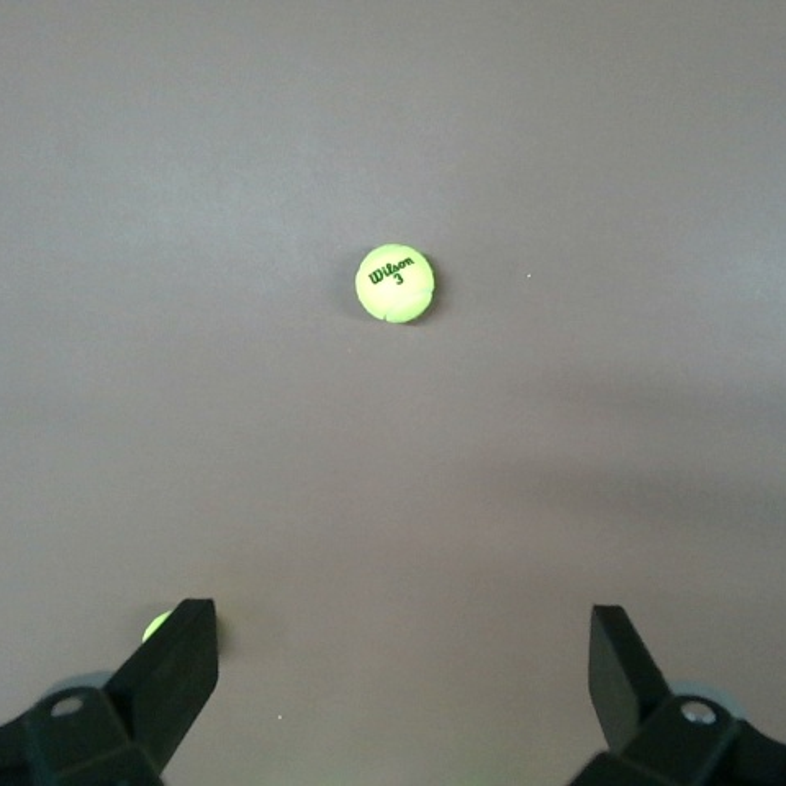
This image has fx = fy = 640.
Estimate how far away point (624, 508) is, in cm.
62.7
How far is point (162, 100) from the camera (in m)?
0.581
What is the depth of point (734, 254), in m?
0.583
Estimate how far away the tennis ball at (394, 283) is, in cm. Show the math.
Physical span ≈ 6.6 cm
Edges: (394, 244), (394, 321)
Apparent span = 321 - 244 = 77 px
Distance from the camera = focal length · physical span / apparent span = 640 · 6.6 / 77 = 54.9 cm
